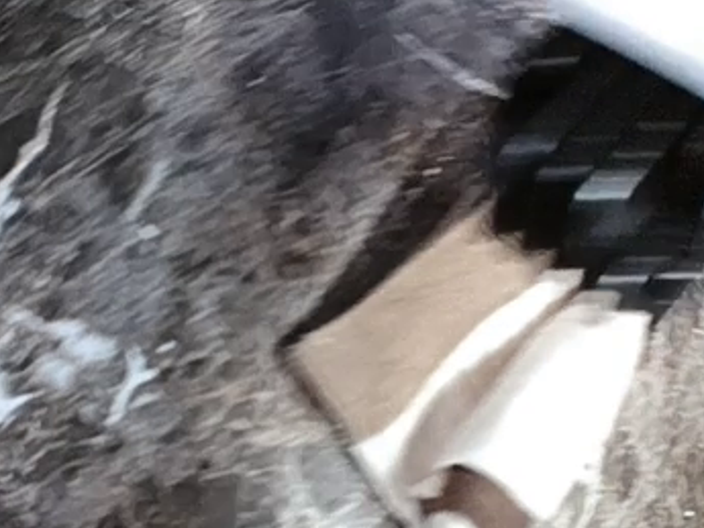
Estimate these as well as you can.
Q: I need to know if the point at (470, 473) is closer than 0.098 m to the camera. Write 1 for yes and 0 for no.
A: 0
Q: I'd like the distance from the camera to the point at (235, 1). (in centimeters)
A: around 18.9 cm
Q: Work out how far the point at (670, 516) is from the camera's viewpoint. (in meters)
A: around 0.183 m
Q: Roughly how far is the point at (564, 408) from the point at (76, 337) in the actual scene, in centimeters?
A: around 11.4 cm
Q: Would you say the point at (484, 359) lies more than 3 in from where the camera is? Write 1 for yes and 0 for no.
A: 1
